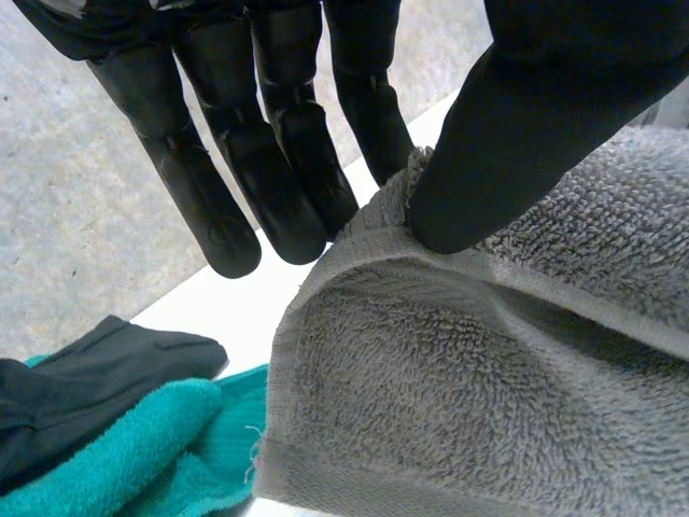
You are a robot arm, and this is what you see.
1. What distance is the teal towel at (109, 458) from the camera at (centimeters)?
about 20.8 centimeters
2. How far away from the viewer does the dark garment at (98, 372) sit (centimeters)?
about 27.7 centimeters
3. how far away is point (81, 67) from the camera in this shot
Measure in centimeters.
about 55.2 centimeters
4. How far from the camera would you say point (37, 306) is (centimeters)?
about 56.3 centimeters
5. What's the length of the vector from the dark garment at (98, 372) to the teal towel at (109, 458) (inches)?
about 3.4 inches
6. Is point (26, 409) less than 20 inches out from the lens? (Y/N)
Y
